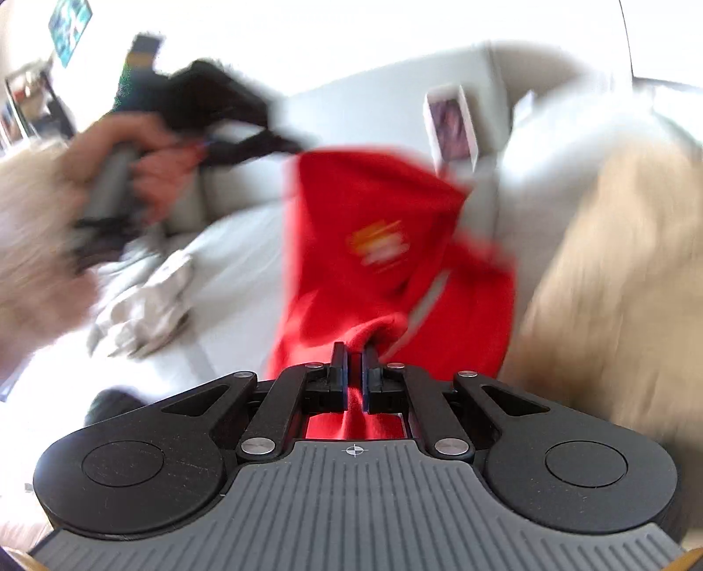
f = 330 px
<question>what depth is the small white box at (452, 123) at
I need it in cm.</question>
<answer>approx. 56.8 centimetres</answer>
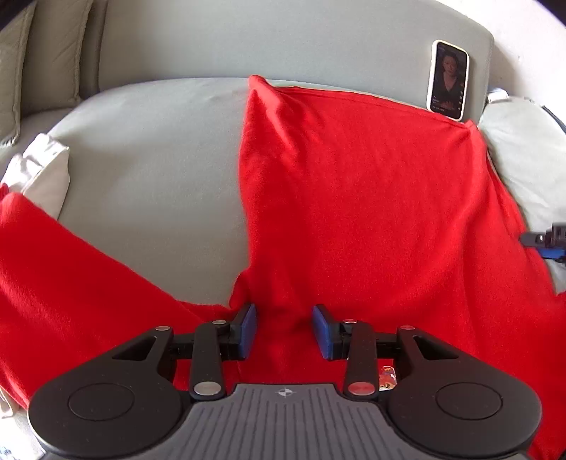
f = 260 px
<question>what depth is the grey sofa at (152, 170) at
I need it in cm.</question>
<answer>approx. 23.5 centimetres</answer>
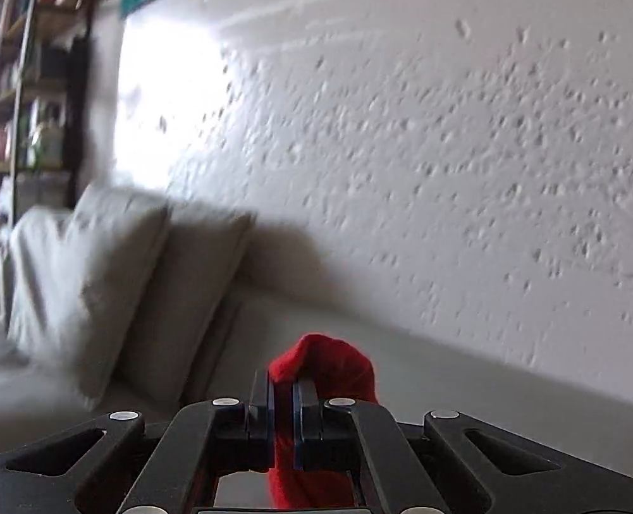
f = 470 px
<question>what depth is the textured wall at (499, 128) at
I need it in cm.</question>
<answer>approx. 70.1 centimetres</answer>
